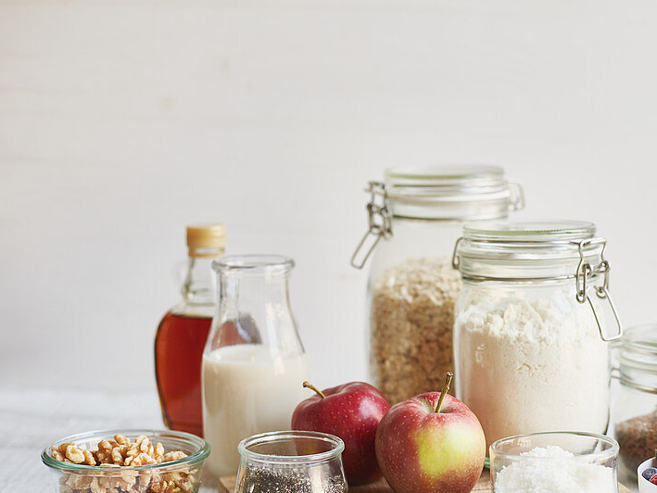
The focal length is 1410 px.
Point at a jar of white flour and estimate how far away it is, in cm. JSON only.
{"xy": [533, 327], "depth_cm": 99.7}
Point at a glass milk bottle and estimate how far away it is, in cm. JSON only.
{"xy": [250, 357], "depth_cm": 103.4}
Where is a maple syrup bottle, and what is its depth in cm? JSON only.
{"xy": [187, 331], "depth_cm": 109.4}
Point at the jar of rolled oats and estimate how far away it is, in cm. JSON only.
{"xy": [422, 265], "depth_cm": 108.6}
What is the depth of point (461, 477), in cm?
94.4
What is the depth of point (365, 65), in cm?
125.3
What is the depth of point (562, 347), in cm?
99.8
